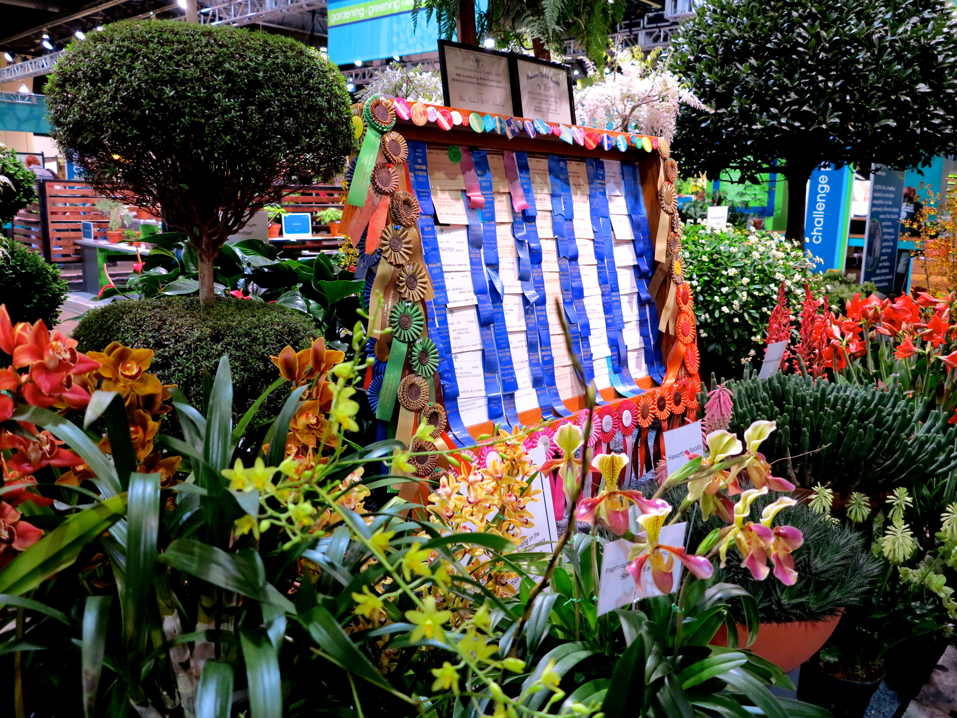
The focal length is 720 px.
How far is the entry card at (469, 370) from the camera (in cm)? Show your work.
Edges: (467, 351), (473, 397)
Actual span ≈ 13.1 cm
Apparent span = √((473 - 467)² + (397 - 351)²) = 46 px
Distance from the camera = focal length × actual span / apparent span = 720 × 13.1 / 46 = 205.0 cm
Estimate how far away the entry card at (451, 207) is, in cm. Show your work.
Edges: (431, 190), (467, 223)
Actual span ≈ 13.7 cm
Apparent span = √((467 - 431)² + (223 - 190)²) = 49 px
Distance from the camera = focal length × actual span / apparent span = 720 × 13.7 / 49 = 201.3 cm
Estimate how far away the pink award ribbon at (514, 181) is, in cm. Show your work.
Edges: (506, 150), (522, 211)
Actual span ≈ 19.1 cm
Apparent span = √((522 - 506)² + (211 - 150)²) = 63 px
Distance from the camera = focal length × actual span / apparent span = 720 × 19.1 / 63 = 218.3 cm
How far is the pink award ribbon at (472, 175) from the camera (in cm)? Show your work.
Edges: (465, 146), (478, 208)
Actual span ≈ 18.2 cm
Apparent span = √((478 - 465)² + (208 - 146)²) = 63 px
Distance from the camera = focal length × actual span / apparent span = 720 × 18.2 / 63 = 208.0 cm
